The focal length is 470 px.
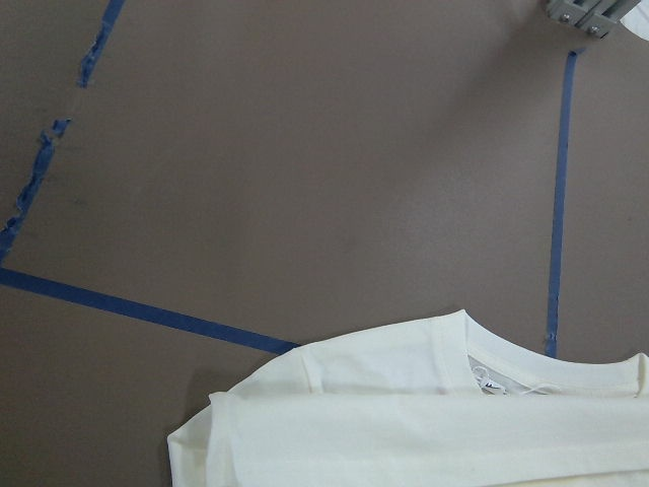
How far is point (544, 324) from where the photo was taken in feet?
1.232

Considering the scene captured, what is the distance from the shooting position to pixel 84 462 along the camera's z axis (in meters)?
0.278

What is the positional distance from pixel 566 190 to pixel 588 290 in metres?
0.090

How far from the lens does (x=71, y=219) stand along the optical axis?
1.024ft

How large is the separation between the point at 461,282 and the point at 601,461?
16.9 cm

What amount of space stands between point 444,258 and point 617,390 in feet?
0.568

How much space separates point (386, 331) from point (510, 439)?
0.120m

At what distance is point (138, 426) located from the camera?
0.289 m

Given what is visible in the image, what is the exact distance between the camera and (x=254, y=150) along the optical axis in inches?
14.03

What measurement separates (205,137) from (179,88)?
0.044 metres

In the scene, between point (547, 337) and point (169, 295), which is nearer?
point (169, 295)

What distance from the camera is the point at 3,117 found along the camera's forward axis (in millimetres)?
321

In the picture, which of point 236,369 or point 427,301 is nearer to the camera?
point 236,369

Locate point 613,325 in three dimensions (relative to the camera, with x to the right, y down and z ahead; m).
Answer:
(0.239, 0.066, 0.391)

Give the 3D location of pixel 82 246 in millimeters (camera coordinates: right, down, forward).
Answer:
(-159, 0, 309)

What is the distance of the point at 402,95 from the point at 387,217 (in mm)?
112

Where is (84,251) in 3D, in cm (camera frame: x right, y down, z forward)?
(-15.7, 0.3, 30.9)

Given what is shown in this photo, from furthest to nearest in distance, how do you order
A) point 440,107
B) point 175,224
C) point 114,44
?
point 440,107, point 114,44, point 175,224

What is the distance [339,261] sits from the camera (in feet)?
1.142

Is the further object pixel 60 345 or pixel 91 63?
pixel 91 63

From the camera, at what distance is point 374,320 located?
0.343 metres

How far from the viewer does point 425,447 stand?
327 mm

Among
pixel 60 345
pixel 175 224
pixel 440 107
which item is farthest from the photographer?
pixel 440 107
